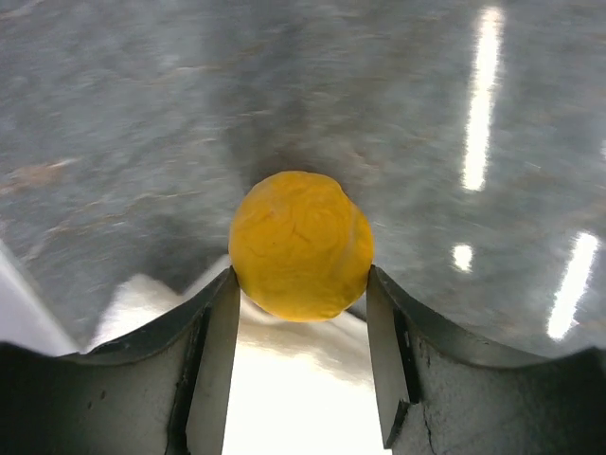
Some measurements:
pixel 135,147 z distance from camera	167 millimeters
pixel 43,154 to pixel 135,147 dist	46 millimeters
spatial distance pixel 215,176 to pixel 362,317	120 millimeters
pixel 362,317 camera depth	225 millimeters
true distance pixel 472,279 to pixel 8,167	244 millimeters
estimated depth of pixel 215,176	174 millimeters
